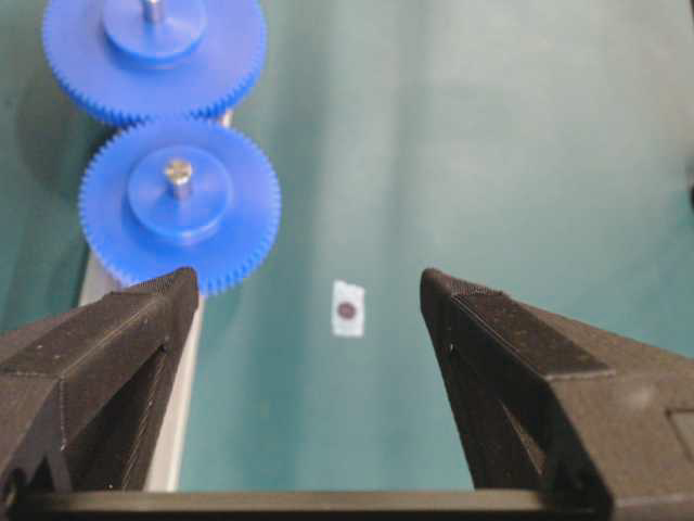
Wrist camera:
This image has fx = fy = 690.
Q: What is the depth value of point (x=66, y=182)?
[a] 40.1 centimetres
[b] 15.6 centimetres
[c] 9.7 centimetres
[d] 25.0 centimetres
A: [a] 40.1 centimetres
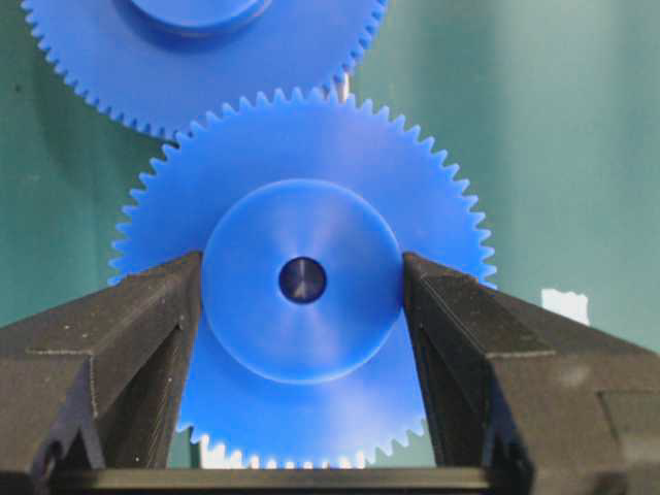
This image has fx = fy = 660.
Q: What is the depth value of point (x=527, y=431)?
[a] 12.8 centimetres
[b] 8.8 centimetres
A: [b] 8.8 centimetres
